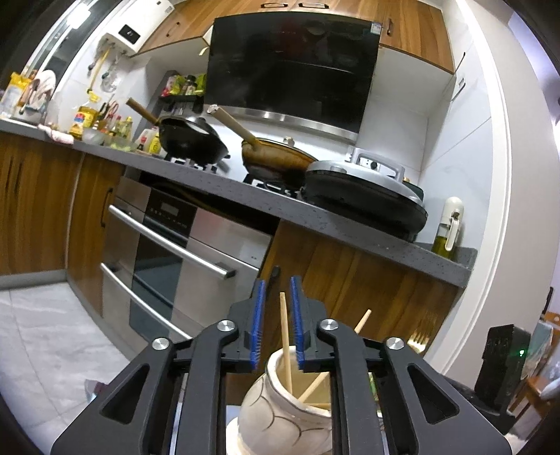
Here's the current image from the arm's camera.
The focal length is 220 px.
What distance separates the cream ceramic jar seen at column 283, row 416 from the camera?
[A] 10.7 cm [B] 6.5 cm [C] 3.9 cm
A
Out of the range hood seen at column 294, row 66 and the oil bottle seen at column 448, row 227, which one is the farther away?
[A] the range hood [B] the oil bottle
A
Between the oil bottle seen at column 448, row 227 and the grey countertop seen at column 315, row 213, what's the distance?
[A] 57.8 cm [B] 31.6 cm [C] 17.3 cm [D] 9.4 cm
B
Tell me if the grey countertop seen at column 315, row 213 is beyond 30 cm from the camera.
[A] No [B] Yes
B
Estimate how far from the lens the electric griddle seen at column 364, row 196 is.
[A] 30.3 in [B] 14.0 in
B
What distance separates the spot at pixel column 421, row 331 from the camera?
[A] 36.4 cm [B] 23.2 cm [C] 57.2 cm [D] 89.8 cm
A
